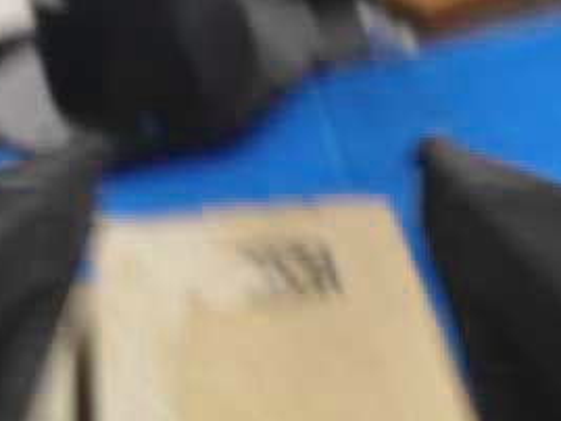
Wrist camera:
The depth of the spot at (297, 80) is 72.8 cm.
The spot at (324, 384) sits 36.6 cm from the camera.
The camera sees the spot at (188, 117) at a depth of 71.3 cm.
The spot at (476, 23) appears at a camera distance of 77.5 cm.
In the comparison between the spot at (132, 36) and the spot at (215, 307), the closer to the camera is the spot at (215, 307).
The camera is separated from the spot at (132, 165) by 69.6 cm.
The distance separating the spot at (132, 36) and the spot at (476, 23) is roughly 20.7 cm.
